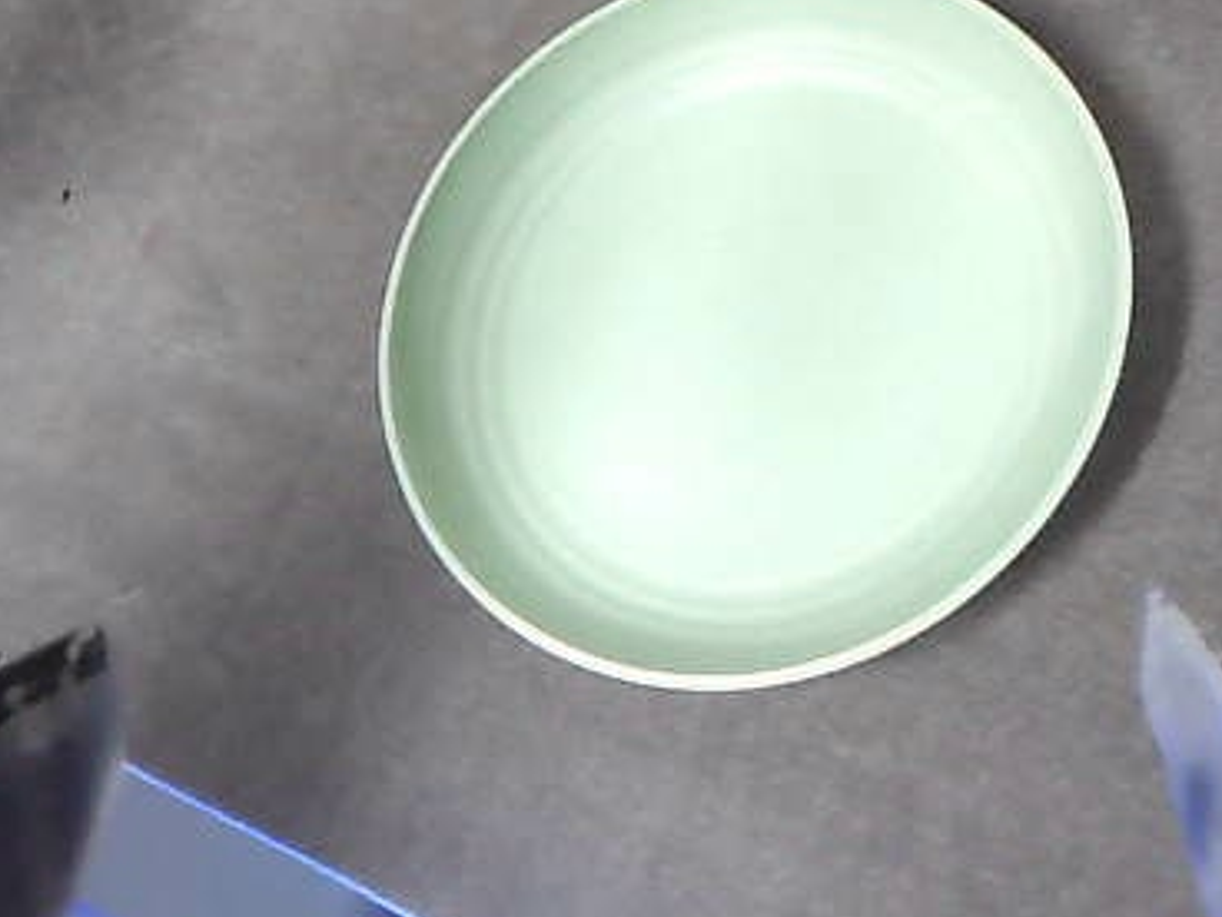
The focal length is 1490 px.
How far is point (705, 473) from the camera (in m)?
0.390
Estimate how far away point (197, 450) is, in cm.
44.9
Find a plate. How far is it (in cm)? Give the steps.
Pixel: (755, 323)
Edges: (479, 601), (1036, 44)
Apparent span = √((1036 − 479)² + (601 − 44)²) = 788 px
Actual span ≈ 19.6 cm
Depth = focal length × actual span / apparent span = 1490 × 19.6 / 788 = 37.1 cm
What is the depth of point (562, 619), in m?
0.375
